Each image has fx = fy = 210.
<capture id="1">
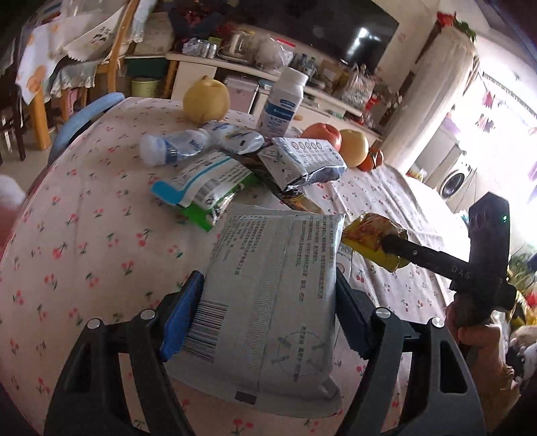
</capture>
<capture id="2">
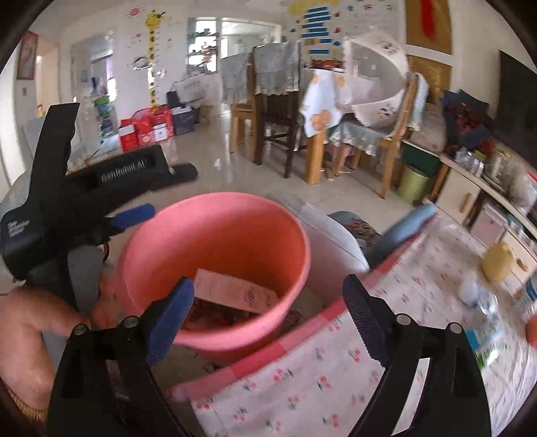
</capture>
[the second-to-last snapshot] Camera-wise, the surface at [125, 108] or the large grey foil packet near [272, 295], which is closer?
the large grey foil packet near [272, 295]
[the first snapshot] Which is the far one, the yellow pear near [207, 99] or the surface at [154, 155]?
the yellow pear near [207, 99]
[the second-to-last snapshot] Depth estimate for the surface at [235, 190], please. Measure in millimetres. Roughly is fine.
201 mm
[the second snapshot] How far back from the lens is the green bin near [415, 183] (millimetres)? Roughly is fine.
1159 mm
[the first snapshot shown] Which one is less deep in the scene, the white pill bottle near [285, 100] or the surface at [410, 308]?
the surface at [410, 308]
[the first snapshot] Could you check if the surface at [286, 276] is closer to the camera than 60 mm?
no
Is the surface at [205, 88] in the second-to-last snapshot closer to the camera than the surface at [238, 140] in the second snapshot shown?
yes
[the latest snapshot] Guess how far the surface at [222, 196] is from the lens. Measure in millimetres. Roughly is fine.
285 mm
